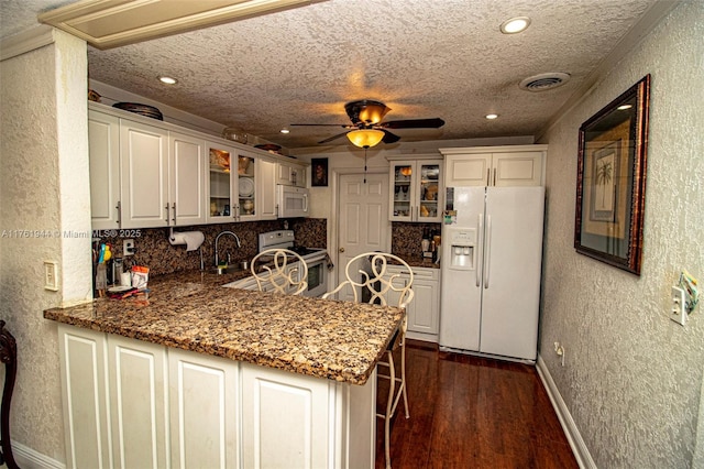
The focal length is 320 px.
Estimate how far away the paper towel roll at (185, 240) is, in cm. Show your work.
Endpoints: (168, 240), (205, 239)
Real size ≈ 32.6 cm
Apparent size = √((205 - 168)² + (240 - 239)²) = 37 px
Distance from the camera = focal length × real size / apparent size = 320 × 32.6 / 37 = 281.9 cm
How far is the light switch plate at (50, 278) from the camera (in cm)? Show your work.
Endpoints: (50, 261), (51, 291)
Real size ≈ 15.4 cm
Apparent size = √((51 - 50)² + (291 - 261)²) = 30 px
Distance from the camera = focal length × real size / apparent size = 320 × 15.4 / 30 = 164.3 cm
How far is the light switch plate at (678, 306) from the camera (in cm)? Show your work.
Endpoints: (680, 287), (677, 323)
Real size ≈ 12.9 cm
Apparent size = √((680 - 677)² + (323 - 287)²) = 36 px
Distance from the camera = focal length × real size / apparent size = 320 × 12.9 / 36 = 114.7 cm
